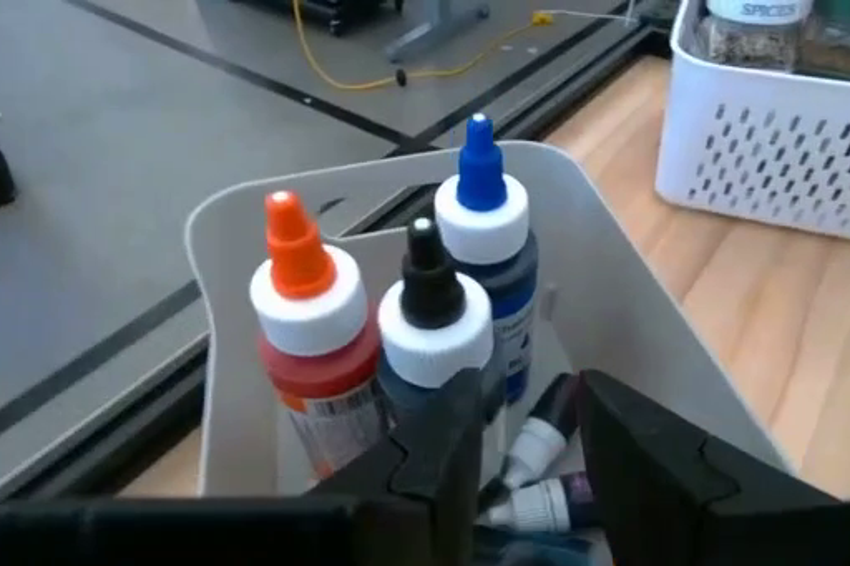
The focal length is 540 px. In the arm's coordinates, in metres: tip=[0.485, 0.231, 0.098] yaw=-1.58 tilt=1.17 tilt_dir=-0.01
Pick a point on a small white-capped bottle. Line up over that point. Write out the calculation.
Small white-capped bottle: at (538, 507)
Spot straight below the gripper: (516, 548)
Offset right in the image ≈ 0.007 m
Offset up in the image ≈ 0.013 m
Image right, in the arm's axes = (cos(yaw), sin(yaw)) = (cos(-1.58), sin(-1.58)) = (-0.009, -1.000)
Image up, in the arm's axes = (-sin(yaw), cos(yaw)) = (1.000, -0.009)
Move = offset right * image right + offset up * image up = 0.007 * (-0.009, -1.000) + 0.013 * (1.000, -0.009) = (0.013, -0.007) m
Goal = tip + move = (0.485, 0.231) + (0.013, -0.007) = (0.498, 0.224) m
Length of the move = sqrt(0.013^2 + (-0.007)^2) = 0.015 m
Lined up to begin with (within 0.02 m)? 0.015 < 0.02, so yes
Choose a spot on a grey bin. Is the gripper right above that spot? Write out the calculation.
Grey bin: at (615, 249)
Spot straight below the gripper: (516, 548)
Offset right in the image ≈ 0.034 m
Offset up in the image ≈ 0.082 m
Image right, in the arm's axes = (cos(yaw), sin(yaw)) = (cos(-1.58), sin(-1.58)) = (-0.009, -1.000)
Image up, in the arm's axes = (-sin(yaw), cos(yaw)) = (1.000, -0.009)
Move = offset right * image right + offset up * image up = 0.034 * (-0.009, -1.000) + 0.082 * (1.000, -0.009) = (0.082, -0.035) m
Goal = tip + move = (0.485, 0.231) + (0.082, -0.035) = (0.567, 0.196) m
Length of the move = sqrt(0.082^2 + (-0.035)^2) = 0.089 m
Lined up (within 0.02 m)? 0.089 >= 0.02, so no
